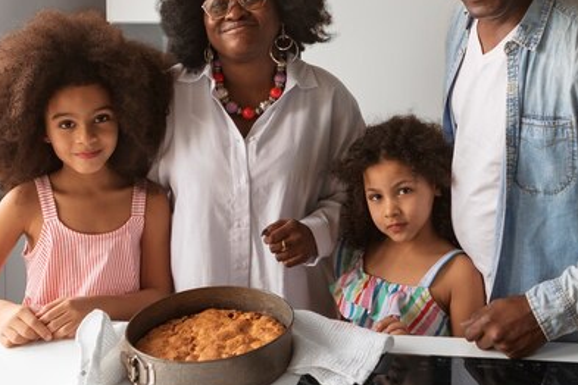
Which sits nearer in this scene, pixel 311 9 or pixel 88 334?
pixel 88 334

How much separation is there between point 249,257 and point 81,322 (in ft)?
1.21

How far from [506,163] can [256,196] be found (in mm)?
440

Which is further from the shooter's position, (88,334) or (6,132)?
(6,132)

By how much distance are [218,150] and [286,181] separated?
13 cm

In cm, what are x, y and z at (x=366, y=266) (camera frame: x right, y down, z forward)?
(14, 13, 172)

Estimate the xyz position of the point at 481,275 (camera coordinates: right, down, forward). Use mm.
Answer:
(318, 137, 1586)

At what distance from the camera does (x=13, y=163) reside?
5.45 ft

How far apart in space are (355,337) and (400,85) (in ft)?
5.15

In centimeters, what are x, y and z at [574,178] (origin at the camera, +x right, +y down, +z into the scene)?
(42, -2, 139)

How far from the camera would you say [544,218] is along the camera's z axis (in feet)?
4.72

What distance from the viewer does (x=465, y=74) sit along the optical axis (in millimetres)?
1562

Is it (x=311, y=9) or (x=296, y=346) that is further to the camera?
(x=311, y=9)

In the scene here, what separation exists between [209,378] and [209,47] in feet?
2.31

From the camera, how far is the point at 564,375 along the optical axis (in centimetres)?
124

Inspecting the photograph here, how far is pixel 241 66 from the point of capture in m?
1.68

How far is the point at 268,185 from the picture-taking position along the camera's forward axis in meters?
1.64

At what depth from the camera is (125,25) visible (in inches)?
118

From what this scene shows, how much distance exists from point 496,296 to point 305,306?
351 millimetres

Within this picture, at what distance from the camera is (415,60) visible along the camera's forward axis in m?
2.77

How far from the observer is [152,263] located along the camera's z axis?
1.69 m
